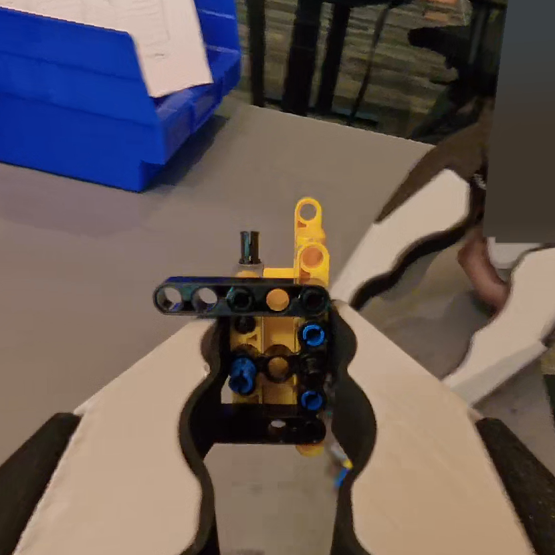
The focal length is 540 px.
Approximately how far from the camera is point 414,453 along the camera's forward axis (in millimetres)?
83

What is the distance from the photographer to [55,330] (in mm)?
269

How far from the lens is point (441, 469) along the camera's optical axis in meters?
0.08

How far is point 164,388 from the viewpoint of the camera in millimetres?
99

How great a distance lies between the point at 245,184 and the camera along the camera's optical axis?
0.43 metres

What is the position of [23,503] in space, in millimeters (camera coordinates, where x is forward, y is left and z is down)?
(73, 36, 33)

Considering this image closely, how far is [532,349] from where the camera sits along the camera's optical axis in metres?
0.21

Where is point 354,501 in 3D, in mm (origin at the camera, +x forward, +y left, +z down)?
(73, -11, 33)

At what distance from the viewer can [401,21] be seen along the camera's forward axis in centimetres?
453.0

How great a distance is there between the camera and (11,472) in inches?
3.10

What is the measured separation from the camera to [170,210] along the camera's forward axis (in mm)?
382
